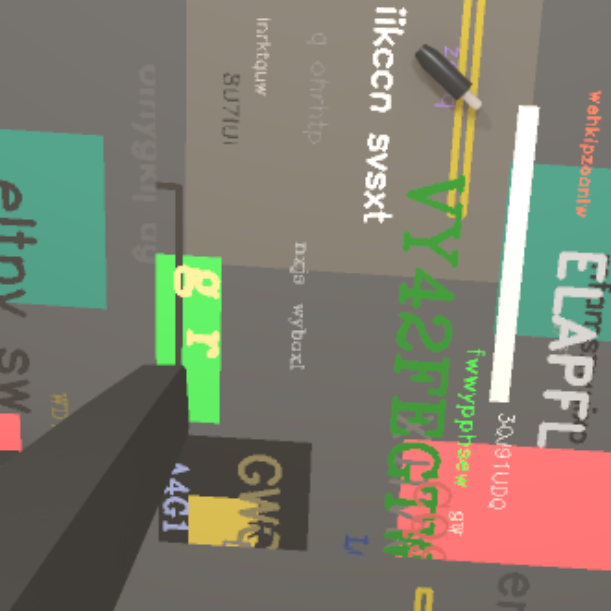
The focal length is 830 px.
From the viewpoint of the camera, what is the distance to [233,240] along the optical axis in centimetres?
45.4

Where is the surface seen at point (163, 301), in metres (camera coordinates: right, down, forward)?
(-0.078, -0.003, 0.470)

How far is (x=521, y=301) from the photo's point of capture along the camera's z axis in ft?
1.47

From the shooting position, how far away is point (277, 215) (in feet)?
1.47

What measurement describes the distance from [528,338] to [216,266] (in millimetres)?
177

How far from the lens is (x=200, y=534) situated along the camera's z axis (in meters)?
0.52

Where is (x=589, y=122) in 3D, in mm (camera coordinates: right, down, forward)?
(147, -95, 412)

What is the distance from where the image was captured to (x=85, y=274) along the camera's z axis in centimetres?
47.0

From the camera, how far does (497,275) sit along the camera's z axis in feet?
1.46

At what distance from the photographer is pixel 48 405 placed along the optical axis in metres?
0.50

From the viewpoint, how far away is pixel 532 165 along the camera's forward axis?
1.387ft

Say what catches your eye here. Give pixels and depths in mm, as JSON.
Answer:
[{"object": "plug", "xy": [445, 74], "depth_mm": 401}]
